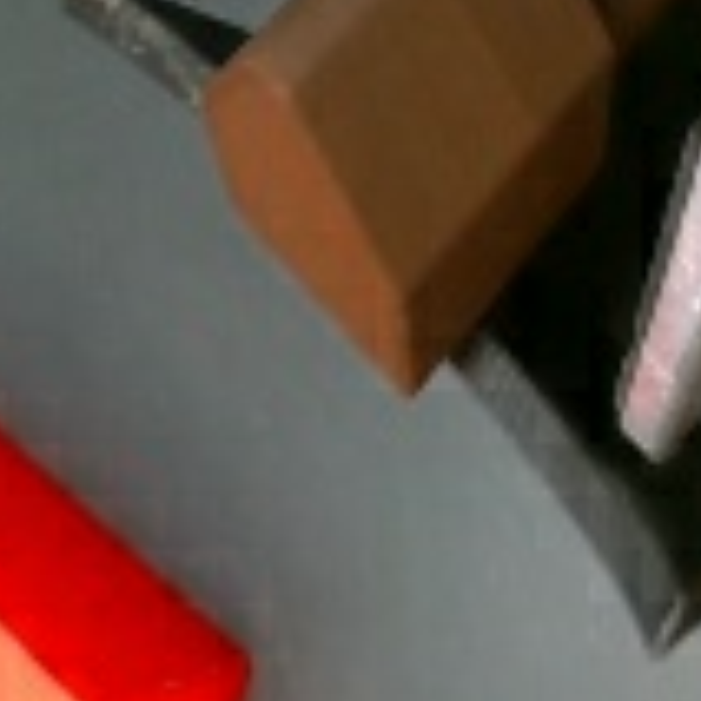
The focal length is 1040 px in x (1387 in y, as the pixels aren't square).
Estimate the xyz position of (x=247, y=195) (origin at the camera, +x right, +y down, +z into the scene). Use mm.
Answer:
(-15, -17, 148)

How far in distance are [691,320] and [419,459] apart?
0.107 meters

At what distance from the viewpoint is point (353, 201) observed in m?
0.123

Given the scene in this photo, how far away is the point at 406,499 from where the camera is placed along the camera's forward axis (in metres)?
0.220

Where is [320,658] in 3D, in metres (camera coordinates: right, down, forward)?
(-0.007, 0.052, 0.232)

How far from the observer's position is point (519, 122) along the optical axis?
0.132 m

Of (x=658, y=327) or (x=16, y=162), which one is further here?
(x=16, y=162)

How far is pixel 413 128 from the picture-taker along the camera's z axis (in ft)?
0.413

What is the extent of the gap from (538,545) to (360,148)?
0.326 ft

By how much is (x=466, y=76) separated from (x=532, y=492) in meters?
0.091

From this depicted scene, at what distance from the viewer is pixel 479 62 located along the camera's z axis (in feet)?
0.424

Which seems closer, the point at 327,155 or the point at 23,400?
the point at 327,155

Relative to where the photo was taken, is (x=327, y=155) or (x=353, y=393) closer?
(x=327, y=155)

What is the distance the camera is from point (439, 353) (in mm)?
137

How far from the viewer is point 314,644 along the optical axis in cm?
23.3

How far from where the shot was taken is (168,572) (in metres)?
0.257

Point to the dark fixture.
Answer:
(671,525)

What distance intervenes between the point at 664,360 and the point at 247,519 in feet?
0.455
